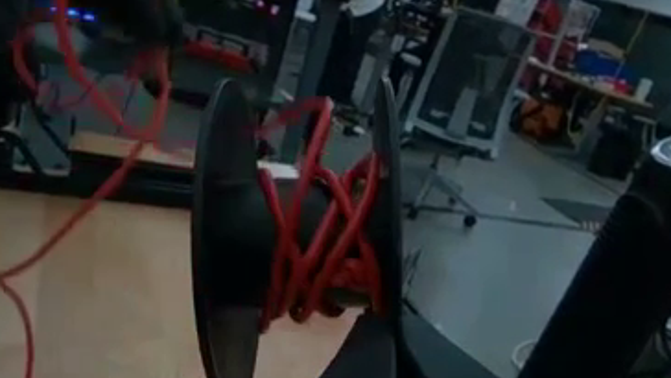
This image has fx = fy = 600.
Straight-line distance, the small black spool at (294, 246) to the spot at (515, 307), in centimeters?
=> 256.5
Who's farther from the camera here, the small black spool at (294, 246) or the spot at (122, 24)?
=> spot at (122, 24)
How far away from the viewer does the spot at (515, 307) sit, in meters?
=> 2.511
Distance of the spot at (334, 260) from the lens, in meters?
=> 0.112
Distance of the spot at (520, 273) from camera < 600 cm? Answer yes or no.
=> yes
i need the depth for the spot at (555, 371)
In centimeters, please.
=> 93.6
